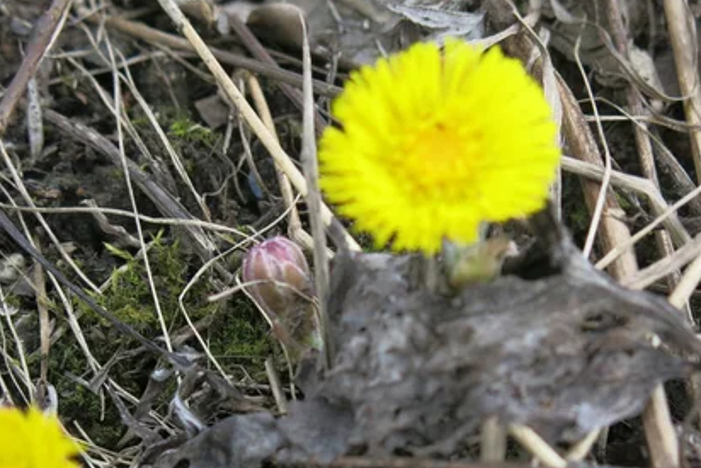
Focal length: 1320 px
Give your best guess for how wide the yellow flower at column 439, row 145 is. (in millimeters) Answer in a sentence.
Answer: The real width of the yellow flower at column 439, row 145 is roughly 28 millimeters.
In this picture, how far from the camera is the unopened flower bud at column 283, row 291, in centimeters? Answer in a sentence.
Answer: The unopened flower bud at column 283, row 291 lies at roughly 18.5 centimeters from the camera.
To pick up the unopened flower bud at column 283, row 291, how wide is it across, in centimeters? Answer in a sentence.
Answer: A gripper closing on the unopened flower bud at column 283, row 291 needs an opening of about 0.8 centimeters.
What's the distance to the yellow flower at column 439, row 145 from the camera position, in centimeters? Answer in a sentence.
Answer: The distance between the lens and the yellow flower at column 439, row 145 is 15.9 centimeters.
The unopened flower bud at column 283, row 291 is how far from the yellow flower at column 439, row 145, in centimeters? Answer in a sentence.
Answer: The vector from the yellow flower at column 439, row 145 to the unopened flower bud at column 283, row 291 has a length of 3.7 centimeters.
